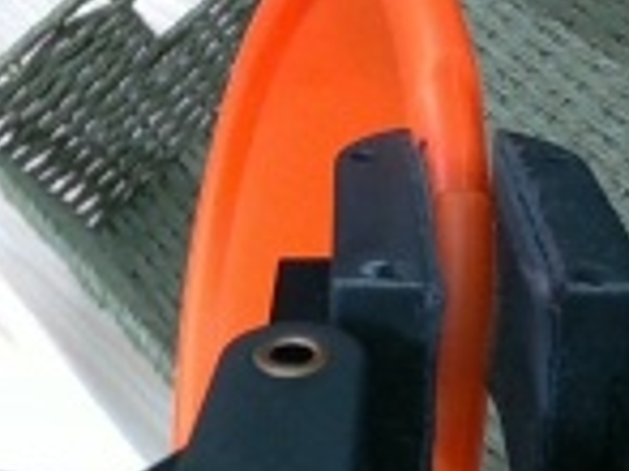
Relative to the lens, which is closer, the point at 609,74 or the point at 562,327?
the point at 562,327

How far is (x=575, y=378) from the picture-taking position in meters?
0.077

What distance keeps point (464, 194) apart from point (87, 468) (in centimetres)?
35.7

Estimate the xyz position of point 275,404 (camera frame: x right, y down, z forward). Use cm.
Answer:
(-0.3, 1.2, 6.8)

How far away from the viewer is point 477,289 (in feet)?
0.305

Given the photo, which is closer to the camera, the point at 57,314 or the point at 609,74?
the point at 609,74

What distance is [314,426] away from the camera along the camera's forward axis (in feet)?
0.216

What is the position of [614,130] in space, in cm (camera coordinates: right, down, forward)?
(12.9, -4.5, 39.1)

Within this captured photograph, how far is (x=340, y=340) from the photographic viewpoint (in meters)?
0.075

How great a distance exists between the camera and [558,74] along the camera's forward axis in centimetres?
41.3

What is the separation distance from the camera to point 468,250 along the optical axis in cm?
9.3

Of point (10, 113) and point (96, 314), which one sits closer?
point (10, 113)

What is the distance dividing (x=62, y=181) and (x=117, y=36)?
0.243 feet

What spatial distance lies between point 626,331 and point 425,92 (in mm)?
40

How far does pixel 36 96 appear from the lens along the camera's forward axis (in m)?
0.397

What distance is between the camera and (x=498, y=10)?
44.1 cm

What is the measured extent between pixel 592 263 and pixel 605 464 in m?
0.017

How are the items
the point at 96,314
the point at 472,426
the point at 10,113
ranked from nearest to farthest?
the point at 472,426, the point at 10,113, the point at 96,314

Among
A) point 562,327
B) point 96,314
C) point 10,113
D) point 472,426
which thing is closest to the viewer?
point 562,327

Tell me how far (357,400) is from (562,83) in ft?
1.210

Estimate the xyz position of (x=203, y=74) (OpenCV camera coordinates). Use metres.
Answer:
(-0.053, -0.078, 0.448)

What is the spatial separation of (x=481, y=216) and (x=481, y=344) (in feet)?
0.042

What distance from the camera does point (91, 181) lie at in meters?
0.442
